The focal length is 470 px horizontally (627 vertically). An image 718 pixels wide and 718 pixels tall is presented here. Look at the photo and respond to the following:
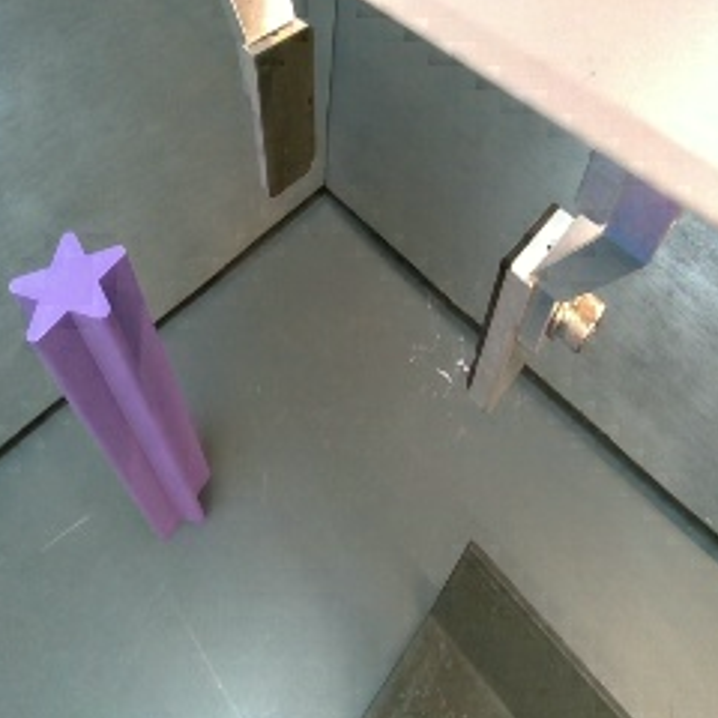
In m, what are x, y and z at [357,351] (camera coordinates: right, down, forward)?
(-0.001, -0.004, 0.354)

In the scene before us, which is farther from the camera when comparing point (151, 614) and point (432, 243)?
point (432, 243)

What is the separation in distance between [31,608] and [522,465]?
1.008 ft

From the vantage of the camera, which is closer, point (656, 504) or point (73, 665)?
point (73, 665)

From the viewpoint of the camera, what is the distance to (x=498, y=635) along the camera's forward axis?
0.800ft

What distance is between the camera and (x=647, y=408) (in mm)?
304

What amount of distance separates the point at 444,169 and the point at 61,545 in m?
0.331

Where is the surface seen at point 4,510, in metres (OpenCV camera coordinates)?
(-0.226, 0.072, 0.290)

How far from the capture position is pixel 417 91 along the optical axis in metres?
0.376

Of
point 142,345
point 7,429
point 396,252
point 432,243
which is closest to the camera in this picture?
point 142,345

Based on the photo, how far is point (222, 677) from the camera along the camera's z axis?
0.825 feet

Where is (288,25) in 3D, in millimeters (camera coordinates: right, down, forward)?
(-17, -62, 114)

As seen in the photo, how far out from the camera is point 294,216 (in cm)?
42.0

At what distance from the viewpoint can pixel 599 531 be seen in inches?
11.62

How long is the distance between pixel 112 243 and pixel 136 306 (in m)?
0.164

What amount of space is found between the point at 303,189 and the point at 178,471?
0.238 metres

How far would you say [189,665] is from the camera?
0.831 feet

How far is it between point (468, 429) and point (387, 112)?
21.0cm

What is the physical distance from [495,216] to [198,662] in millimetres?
295

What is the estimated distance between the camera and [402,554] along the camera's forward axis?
11.22 inches

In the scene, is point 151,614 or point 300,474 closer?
point 151,614

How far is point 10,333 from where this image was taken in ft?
0.991

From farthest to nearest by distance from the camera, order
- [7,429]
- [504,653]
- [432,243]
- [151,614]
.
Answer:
[432,243], [7,429], [151,614], [504,653]
